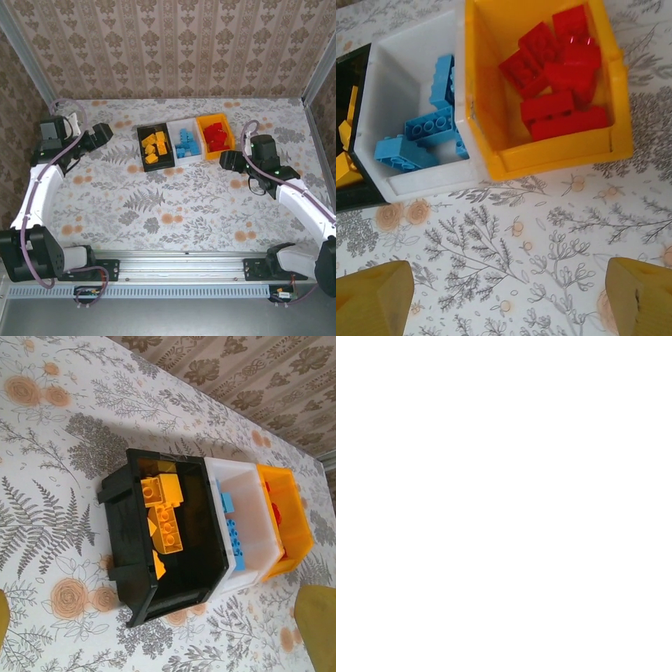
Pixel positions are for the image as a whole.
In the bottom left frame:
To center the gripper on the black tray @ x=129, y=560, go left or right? left
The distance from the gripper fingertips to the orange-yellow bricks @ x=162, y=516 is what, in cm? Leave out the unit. 29.2
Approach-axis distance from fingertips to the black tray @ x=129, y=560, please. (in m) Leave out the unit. 0.175
